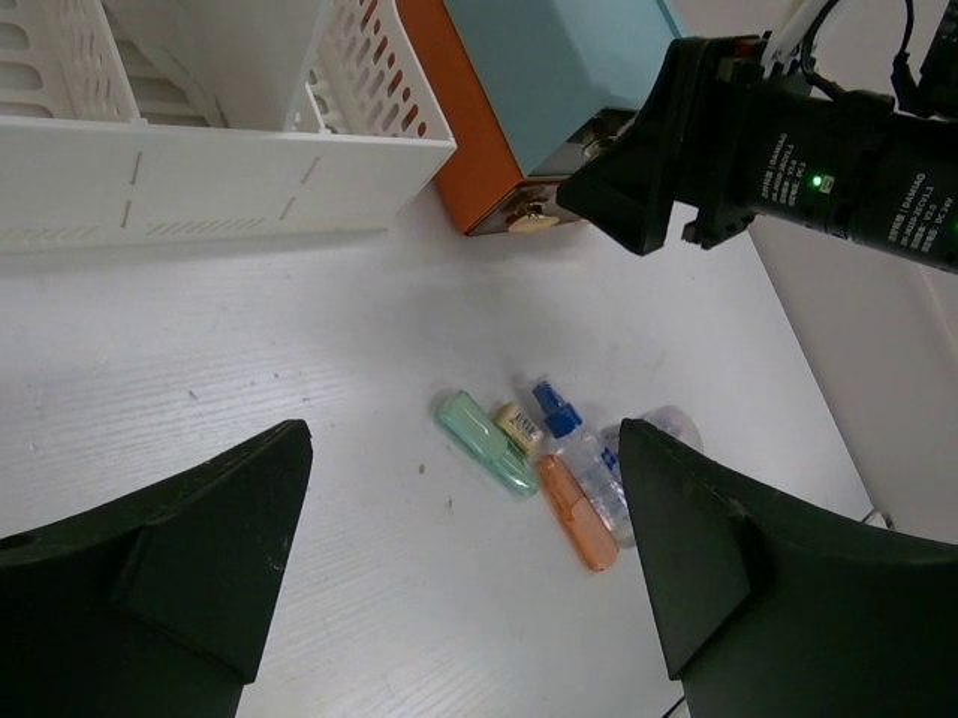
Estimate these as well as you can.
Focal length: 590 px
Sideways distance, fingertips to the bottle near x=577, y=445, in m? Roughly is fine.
Should be 0.07m to the right.
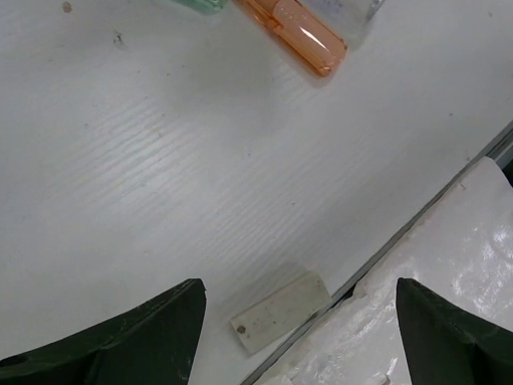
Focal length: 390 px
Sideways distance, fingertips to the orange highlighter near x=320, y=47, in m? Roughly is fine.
Should be 0.01m to the right.
